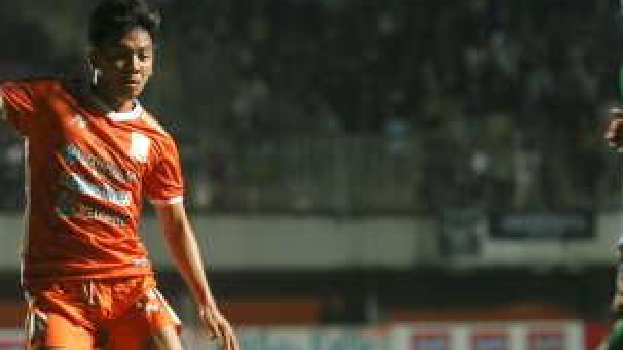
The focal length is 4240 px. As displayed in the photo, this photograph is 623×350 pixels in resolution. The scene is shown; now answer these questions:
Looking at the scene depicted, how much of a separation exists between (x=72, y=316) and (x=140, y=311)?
39 cm

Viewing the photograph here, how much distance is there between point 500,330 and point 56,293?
5183 cm

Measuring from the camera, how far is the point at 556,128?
7085 centimetres

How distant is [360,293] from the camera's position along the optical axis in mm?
76357

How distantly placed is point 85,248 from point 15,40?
50.6 meters

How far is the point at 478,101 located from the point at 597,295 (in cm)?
856

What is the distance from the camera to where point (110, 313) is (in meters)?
18.0

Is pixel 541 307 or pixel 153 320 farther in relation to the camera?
pixel 541 307

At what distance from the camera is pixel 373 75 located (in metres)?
71.1

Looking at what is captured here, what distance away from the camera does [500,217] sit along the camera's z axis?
71.9m

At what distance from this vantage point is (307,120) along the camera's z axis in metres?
70.8

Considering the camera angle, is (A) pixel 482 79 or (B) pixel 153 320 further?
(A) pixel 482 79

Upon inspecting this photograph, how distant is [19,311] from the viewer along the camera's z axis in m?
72.7

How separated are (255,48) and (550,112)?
200 inches

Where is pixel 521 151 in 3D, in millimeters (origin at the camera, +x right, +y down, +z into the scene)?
(3480, -392, 70341)

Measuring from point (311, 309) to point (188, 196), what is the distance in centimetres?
954

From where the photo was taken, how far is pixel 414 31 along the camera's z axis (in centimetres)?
7211

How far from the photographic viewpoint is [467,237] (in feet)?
237

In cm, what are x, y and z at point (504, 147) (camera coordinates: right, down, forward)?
(320, -46, 7022)

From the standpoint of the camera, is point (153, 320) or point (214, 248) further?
point (214, 248)

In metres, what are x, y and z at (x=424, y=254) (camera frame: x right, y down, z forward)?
(1.93, 1.35, 72.25)
